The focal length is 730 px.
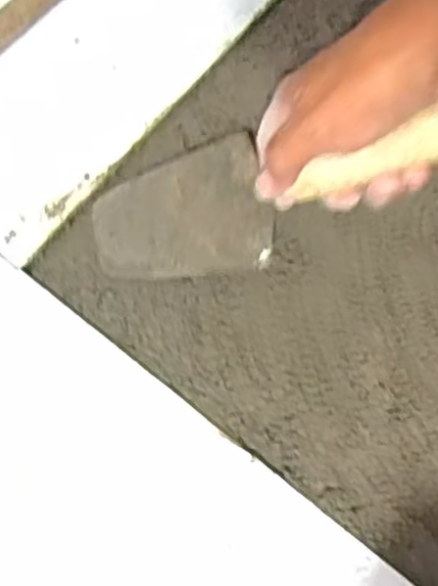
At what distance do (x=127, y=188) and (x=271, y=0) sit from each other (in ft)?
0.71

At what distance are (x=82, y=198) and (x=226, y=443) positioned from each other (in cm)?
21.7

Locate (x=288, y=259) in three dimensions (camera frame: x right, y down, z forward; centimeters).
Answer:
(5.1, -2.5, 53.1)

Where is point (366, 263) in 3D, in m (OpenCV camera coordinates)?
(0.106, -0.022, 0.522)

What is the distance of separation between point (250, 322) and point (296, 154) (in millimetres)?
169

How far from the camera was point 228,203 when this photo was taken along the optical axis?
49.5 centimetres

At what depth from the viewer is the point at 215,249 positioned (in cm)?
50.1

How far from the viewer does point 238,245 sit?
493 millimetres

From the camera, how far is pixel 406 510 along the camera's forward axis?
0.46 metres

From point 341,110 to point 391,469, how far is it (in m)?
0.24

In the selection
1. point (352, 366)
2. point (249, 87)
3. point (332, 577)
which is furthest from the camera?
point (249, 87)

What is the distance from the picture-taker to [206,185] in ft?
1.65

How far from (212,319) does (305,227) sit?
0.10 metres

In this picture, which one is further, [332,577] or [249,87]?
[249,87]

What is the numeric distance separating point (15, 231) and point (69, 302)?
7.4cm

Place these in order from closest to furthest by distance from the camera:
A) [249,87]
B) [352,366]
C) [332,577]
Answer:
[332,577]
[352,366]
[249,87]

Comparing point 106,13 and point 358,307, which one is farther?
point 106,13

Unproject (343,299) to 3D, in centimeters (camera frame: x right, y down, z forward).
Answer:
(8.9, 0.4, 51.5)

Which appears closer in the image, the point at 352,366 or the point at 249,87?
the point at 352,366

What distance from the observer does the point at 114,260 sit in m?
0.53

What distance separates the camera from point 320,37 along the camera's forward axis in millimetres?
604

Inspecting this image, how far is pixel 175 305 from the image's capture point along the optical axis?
1.740 ft

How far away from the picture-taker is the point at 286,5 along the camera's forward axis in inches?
24.07
